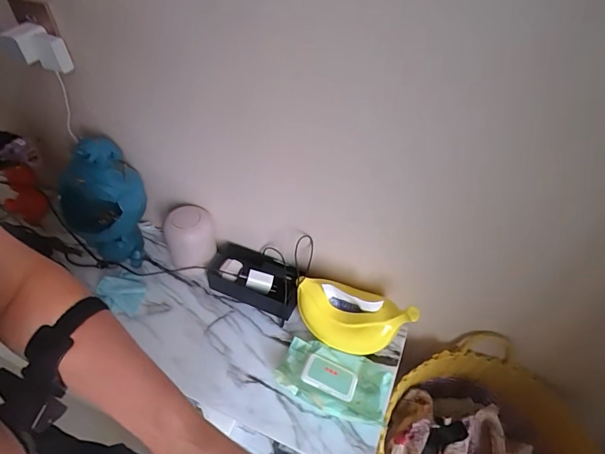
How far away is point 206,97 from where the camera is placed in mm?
591

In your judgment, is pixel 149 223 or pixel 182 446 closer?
pixel 182 446

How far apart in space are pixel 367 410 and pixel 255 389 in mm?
201

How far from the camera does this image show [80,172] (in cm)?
74.0

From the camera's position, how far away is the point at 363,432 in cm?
66.1

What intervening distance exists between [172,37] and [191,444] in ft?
1.592

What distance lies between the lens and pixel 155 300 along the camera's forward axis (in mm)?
820

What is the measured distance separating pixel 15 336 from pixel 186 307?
44.2 cm

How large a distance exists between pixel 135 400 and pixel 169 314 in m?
0.467

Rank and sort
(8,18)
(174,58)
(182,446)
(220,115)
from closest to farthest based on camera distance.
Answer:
(182,446), (174,58), (220,115), (8,18)

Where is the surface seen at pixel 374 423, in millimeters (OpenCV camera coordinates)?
(118, 322, 644)

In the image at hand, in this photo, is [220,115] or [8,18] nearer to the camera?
[220,115]

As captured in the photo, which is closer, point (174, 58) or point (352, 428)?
point (174, 58)

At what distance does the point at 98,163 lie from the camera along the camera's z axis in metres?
0.741

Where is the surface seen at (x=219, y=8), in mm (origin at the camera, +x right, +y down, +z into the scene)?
(-85, -225, 403)

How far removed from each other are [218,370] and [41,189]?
63.2 cm

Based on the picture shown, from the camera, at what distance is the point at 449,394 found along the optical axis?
0.881 m

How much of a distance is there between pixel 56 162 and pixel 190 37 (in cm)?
60.7

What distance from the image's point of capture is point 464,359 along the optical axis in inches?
31.59

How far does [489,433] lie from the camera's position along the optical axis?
0.765 metres

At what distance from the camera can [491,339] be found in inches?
29.39

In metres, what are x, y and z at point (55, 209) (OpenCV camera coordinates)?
(-0.581, -0.042, 0.921)

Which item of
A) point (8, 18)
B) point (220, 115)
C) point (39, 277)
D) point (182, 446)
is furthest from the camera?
point (8, 18)
